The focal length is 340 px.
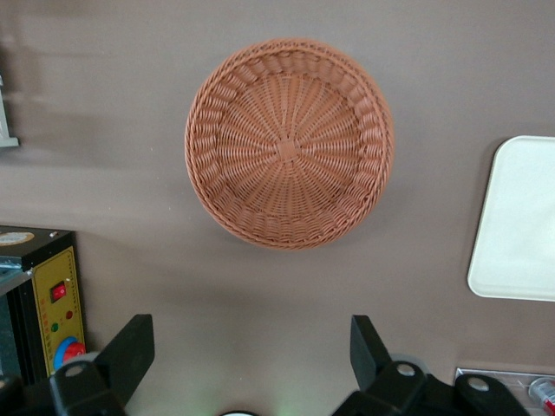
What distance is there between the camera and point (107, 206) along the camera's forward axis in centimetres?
56.7

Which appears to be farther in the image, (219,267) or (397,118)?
(219,267)

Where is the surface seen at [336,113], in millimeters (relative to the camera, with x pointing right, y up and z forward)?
(83, 146, 494)

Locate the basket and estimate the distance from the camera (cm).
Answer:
[290,142], 50.8 cm

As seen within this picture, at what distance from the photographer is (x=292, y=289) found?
0.590 metres

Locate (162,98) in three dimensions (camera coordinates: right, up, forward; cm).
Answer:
(-18.0, 17.6, 51.5)

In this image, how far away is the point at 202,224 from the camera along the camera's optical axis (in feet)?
1.857

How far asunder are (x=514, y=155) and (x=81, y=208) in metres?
0.702

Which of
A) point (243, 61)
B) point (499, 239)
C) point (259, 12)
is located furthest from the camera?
point (499, 239)

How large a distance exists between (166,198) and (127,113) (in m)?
0.147

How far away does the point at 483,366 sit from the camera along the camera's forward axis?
2.004 ft

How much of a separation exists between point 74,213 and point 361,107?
0.501 m

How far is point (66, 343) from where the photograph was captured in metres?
0.566

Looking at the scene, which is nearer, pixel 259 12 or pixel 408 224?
pixel 259 12

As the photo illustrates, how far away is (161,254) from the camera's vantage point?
0.585m

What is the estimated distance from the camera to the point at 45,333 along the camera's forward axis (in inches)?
20.50

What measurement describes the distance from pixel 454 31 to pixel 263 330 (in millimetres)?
565

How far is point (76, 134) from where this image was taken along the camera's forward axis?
1.762 ft
